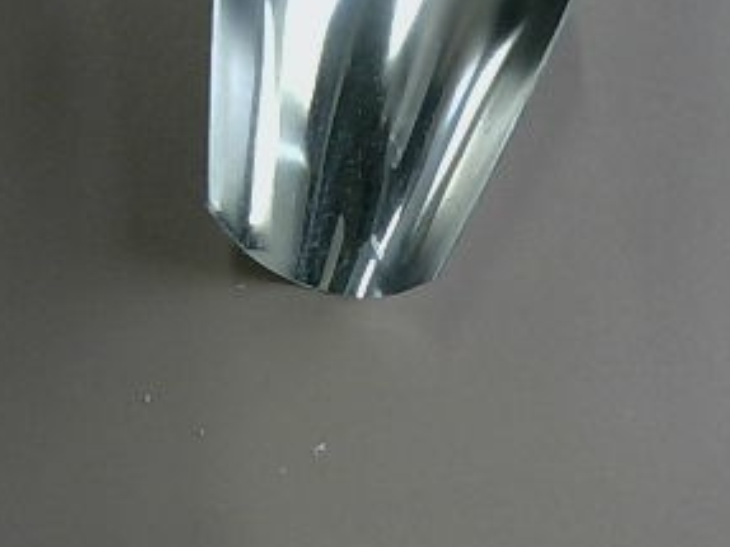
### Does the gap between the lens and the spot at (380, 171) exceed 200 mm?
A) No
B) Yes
B

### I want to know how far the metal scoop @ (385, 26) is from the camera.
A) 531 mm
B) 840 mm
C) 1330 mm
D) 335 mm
D

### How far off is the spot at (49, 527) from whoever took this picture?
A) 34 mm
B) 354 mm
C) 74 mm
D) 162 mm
B

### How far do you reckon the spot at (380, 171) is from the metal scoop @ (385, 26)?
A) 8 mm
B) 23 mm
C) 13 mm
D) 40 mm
D

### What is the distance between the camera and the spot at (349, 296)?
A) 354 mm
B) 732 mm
A

